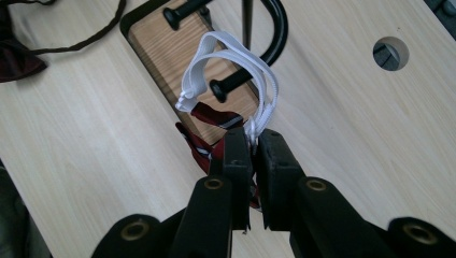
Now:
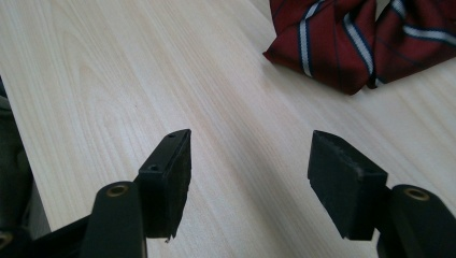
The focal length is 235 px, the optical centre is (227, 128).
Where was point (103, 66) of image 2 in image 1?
[81, 163]
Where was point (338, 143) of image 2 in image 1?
on the gripper
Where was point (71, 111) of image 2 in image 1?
[62, 193]
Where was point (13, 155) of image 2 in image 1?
[12, 206]
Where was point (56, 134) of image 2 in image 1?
[54, 209]
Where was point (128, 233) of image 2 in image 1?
on the gripper
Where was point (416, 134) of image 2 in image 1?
[254, 213]
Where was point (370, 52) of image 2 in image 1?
hidden
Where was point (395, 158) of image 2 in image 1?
hidden
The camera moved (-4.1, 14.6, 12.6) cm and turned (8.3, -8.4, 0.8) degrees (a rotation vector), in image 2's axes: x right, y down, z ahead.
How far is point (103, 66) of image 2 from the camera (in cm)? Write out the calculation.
Match in image 1: (81, 163)
Lens distortion: small
Without the rotation = (81, 163) rotated by (-8.3, 8.4, -0.8) degrees = (122, 197)
Shift in y = 197 - 66 = 131 px
Pixels from centre = 197 - 128 = 69 px
Depth = (focal length * move down - pixels from centre * move ahead) / shift = (235 * 14.6 - 69 * 12.6) / 131 = (3431 - 869.4) / 131 = 2561.6 / 131 = 19.6 cm
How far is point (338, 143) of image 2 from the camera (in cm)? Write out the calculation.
Match in image 1: it moves with the camera, so can't triangulate
Depth ≈ 8.7 cm
